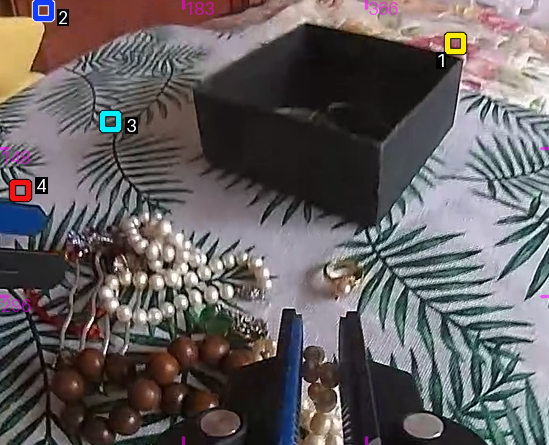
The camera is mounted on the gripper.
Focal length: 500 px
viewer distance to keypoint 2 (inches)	35.7
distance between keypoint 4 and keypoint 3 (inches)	3.9
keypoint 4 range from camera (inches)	13.0
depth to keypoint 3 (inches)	15.3
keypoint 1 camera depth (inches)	46.0
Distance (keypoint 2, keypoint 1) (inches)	39.3
